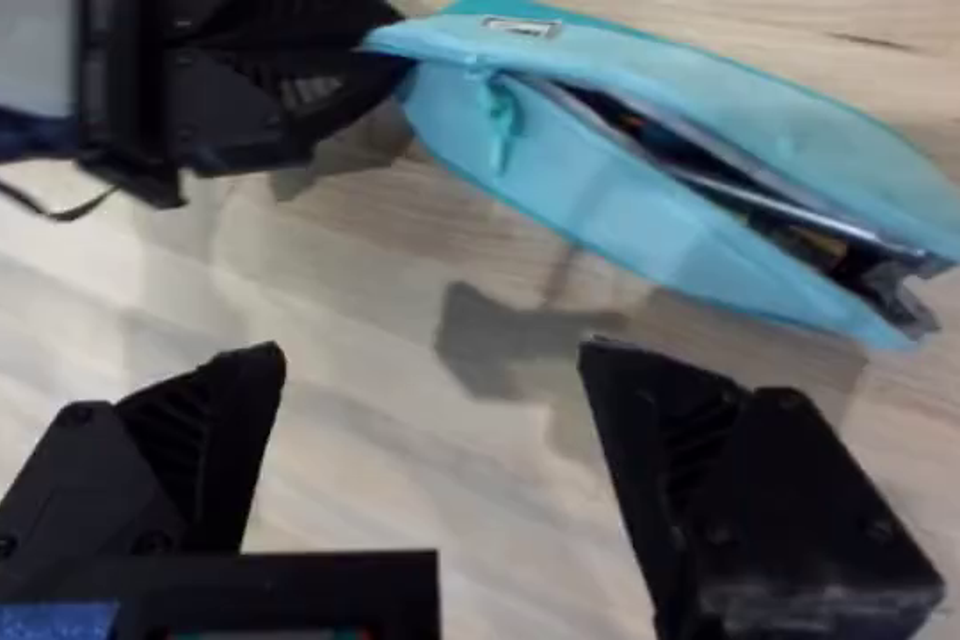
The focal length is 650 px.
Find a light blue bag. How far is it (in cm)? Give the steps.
Pixel: (523, 70)
Endpoints: (416, 69), (948, 266)
Size in the image = sqrt((948 - 416)^2 + (266 - 69)^2) = 567 px
Real size: about 20.2 cm
Depth = focal length * real size / size in the image = 650 * 20.2 / 567 = 23.2 cm
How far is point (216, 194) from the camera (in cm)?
38.9
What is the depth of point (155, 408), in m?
0.151
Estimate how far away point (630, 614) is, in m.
0.324
